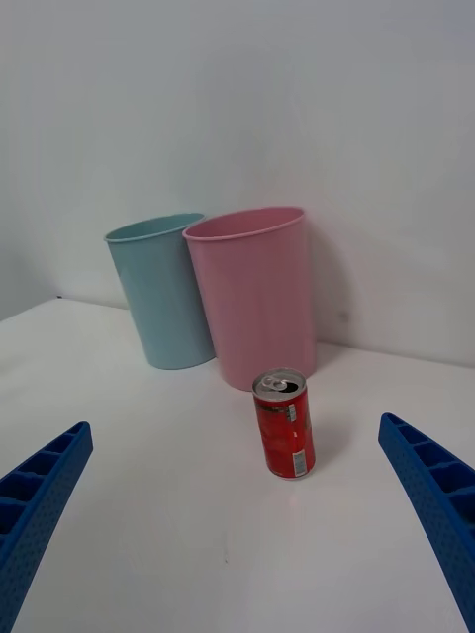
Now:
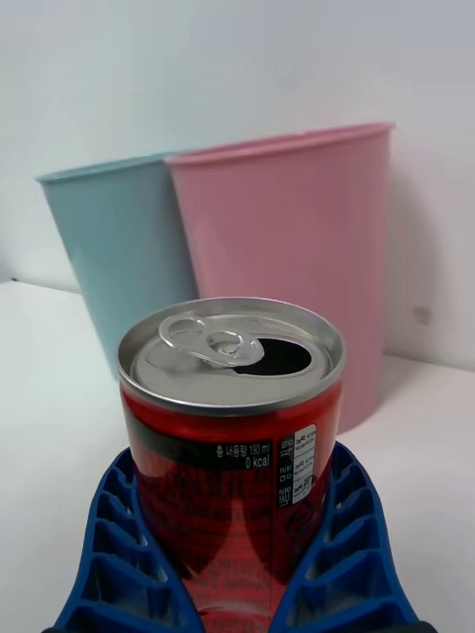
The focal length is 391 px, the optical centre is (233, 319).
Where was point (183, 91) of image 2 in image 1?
[191, 177]
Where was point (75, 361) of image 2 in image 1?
[120, 354]
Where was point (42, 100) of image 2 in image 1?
[92, 173]
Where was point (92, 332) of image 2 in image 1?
[129, 335]
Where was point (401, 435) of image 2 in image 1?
[321, 386]
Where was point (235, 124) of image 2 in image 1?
[224, 199]
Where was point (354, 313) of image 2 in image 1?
[288, 315]
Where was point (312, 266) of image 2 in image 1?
[261, 291]
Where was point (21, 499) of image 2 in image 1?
[102, 427]
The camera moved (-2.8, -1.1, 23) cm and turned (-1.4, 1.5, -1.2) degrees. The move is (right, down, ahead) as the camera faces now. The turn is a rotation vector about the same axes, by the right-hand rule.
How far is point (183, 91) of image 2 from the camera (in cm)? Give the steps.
Same point in image 1: (191, 177)
Lens distortion: small
Corrected for the turn = (191, 177) rotated by (1.4, -1.5, 1.2) degrees = (183, 165)
Disparity in y = 165 − 91 = 74 px
Pixels from centre = 165 − 319 = -154 px
Depth = (focal length × move down − pixels from centre × move ahead) ÷ disparity = (391 × (-1.1) − (-154) × 23) ÷ 74 = (-430.1 − (-3542)) ÷ 74 = 3111.9 ÷ 74 = 42.1 cm
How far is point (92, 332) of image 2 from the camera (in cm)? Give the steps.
Same point in image 1: (129, 335)
Lens distortion: small
Corrected for the turn = (129, 335) rotated by (1.4, -1.5, 1.2) degrees = (118, 323)
Disparity in x = 118 − 92 = 26 px
Pixels from centre = 118 − 233 = -115 px
Depth = (focal length × move right − pixels from centre × move ahead) ÷ disparity = (391 × (-2.8) − (-115) × 23) ÷ 26 = (-1094.8 − (-2645)) ÷ 26 = 1550.2 ÷ 26 = 59.6 cm
